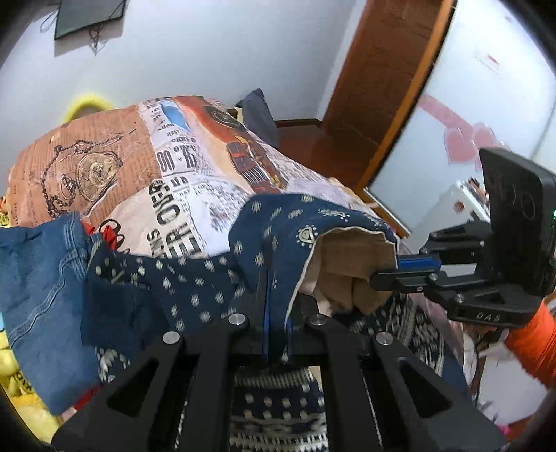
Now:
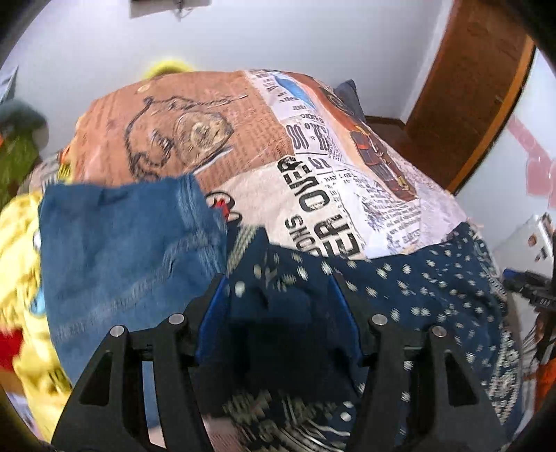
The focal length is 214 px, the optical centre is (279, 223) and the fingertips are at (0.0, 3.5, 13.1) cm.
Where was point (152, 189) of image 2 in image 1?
[52, 226]
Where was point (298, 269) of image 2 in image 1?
[138, 268]
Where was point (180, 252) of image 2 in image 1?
[64, 266]
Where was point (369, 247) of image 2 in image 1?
[210, 246]
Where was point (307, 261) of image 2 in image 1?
[147, 262]
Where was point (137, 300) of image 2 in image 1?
[50, 303]
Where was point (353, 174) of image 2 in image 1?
[209, 184]
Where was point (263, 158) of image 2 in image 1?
[137, 186]
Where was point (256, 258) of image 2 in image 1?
[99, 263]
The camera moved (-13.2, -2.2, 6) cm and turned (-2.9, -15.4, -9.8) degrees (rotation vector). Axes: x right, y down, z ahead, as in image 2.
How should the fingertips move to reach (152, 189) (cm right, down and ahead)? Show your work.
In image 1: (52, 226)
Lens distortion: too large to triangulate
Estimated depth ≈ 19.2 cm
Right of the camera ≈ -13.2 cm
Down from the camera ≈ -3.6 cm
Offset = (right, down, depth) − fingertips = (-13.2, -3.6, 19.2) − (0.0, 3.5, 13.1) = (-13.2, -7.1, 6.1) cm
Would closing now pinch that exact spot? no
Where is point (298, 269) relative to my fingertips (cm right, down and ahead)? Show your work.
In image 1: (138, 268)
Lens distortion: too large to triangulate
Estimated depth ≈ 19.6 cm
Right of the camera = (x − centre x) × depth / focal length = (298 − 279) × 19.6 / 214 = 1.7 cm
Down from the camera = (y − centre y) × depth / focal length = (269 − 223) × 19.6 / 214 = 4.2 cm
Offset = (right, down, depth) − fingertips = (1.7, 4.2, 19.6) − (0.0, 3.5, 13.1) = (1.7, 0.7, 6.5) cm
Would closing now pinch that exact spot? no
